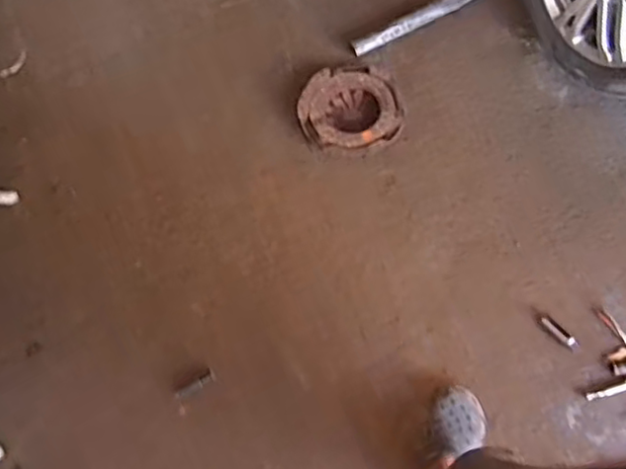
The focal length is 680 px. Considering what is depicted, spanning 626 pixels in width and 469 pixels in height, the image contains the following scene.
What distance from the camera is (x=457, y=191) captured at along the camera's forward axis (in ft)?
4.940

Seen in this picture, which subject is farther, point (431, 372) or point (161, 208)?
point (161, 208)

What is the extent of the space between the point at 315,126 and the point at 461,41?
0.432m

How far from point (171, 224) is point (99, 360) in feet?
1.033

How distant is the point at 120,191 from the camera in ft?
5.472

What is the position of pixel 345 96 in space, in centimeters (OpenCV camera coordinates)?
(8.4, -33.3, 162.5)

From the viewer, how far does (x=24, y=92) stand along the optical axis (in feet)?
5.843

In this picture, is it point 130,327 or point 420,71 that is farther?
point 420,71

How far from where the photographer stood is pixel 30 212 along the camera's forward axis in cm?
167.4

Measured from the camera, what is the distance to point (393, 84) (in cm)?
160.3

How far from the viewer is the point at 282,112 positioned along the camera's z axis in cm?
167.7

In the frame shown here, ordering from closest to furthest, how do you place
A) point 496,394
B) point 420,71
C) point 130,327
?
point 496,394 → point 130,327 → point 420,71

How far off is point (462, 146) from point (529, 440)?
0.669 m

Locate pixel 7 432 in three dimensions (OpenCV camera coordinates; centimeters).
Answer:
(-57.3, 38.1, 150.9)

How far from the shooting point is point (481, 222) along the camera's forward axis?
4.841ft

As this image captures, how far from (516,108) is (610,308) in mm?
551

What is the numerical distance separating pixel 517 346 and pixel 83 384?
34.64 inches

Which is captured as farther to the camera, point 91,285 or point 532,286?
point 91,285

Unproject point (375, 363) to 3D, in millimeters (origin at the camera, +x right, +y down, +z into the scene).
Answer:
(137, 266, 1426)

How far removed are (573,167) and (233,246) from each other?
78.6 centimetres

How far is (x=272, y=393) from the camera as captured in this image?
1.444 metres

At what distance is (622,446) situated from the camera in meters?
1.296

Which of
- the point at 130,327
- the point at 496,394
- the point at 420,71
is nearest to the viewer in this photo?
the point at 496,394
